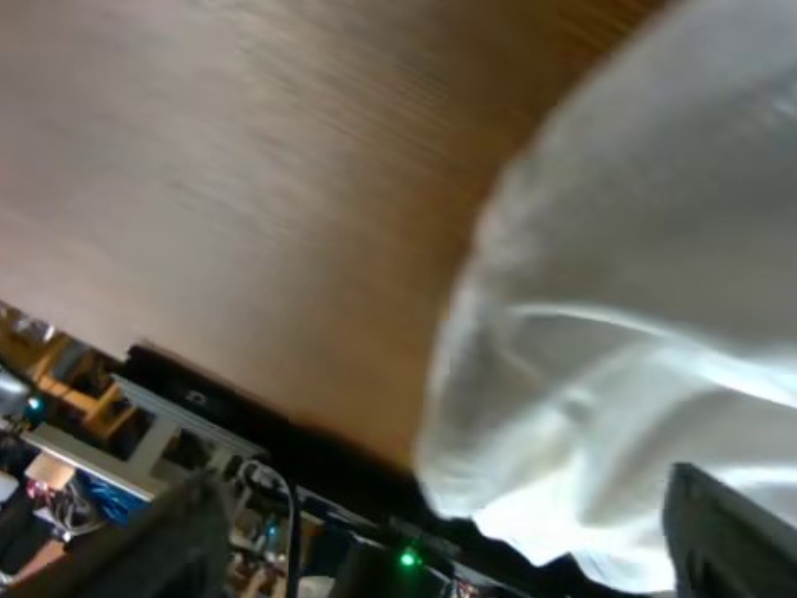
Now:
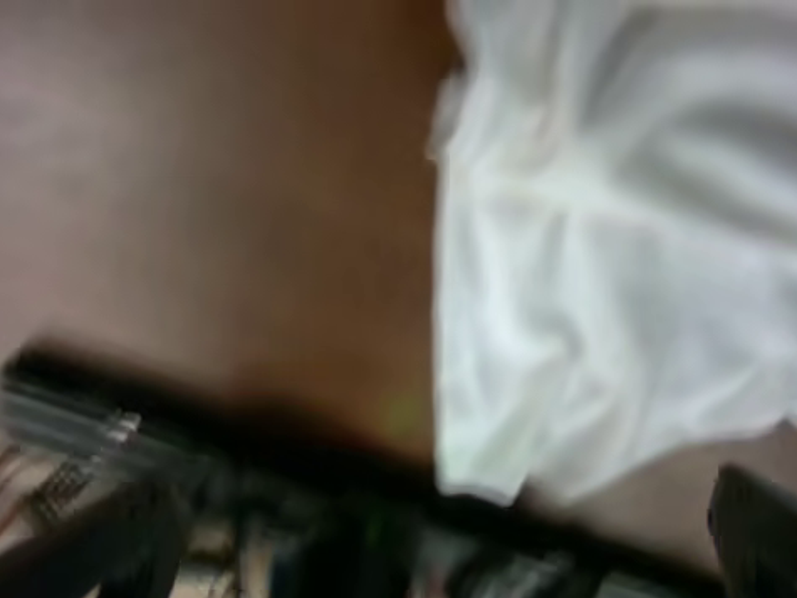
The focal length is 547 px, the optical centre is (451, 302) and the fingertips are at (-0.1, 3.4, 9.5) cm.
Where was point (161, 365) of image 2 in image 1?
[227, 382]
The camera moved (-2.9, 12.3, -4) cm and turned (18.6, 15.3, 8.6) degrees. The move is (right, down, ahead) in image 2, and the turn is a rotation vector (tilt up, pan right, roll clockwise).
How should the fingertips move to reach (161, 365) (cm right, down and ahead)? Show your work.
Match in image 1: (227, 382)
Lens distortion: small
Corrected for the turn = (227, 382) rotated by (-18.6, -15.3, -8.6) degrees = (18, 674)
Parallax in y = 674 − 365 = 309 px
Pixels from centre = 674 − 302 = 372 px
Depth = (focal length × move down − pixels from centre × move ahead) ÷ parallax = (547 × 12.3 − 372 × (-4)) ÷ 309 = (6728.1 − (-1488)) ÷ 309 = 8216.1 ÷ 309 = 26.6 cm
Right of the camera = (x − centre x) × depth ÷ focal length = (161 − 451) × 26.6 ÷ 547 = -14.1 cm
Down from the camera = (y − centre y) × depth ÷ focal length = (365 − 302) × 26.6 ÷ 547 = 3.1 cm
Offset = (right, down, depth) − fingertips = (-14.1, 3.1, 26.6) − (-0.1, 3.4, 9.5) = (-14.0, -0.3, 17.1) cm
If I closed now, would that point be between the fingertips? no
